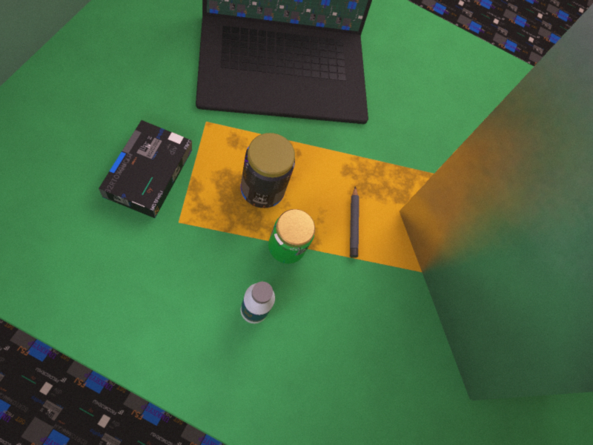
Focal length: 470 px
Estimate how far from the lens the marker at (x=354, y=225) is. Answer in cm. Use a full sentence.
Looking through the camera, the marker at (x=354, y=225) is about 86.7 centimetres away.
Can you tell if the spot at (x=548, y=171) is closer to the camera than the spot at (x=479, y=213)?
Yes.
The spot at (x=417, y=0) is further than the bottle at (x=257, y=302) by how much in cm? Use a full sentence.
The spot at (x=417, y=0) is farther from the camera than the bottle at (x=257, y=302) by 175.0 centimetres.
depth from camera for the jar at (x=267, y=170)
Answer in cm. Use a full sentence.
From the lens, the jar at (x=267, y=170) is about 74.5 centimetres away.
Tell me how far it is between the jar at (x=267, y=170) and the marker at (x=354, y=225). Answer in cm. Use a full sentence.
The estimated distance from the marker at (x=354, y=225) to the jar at (x=267, y=170) is 21.5 centimetres.
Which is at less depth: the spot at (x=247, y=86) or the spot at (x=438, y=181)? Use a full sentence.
In this photo, of the spot at (x=247, y=86) and the spot at (x=438, y=181), the one closer to the camera is the spot at (x=438, y=181).
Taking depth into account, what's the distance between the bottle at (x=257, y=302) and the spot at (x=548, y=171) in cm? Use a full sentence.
The distance of the bottle at (x=257, y=302) from the spot at (x=548, y=171) is about 41.3 centimetres.
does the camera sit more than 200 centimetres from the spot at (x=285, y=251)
No.
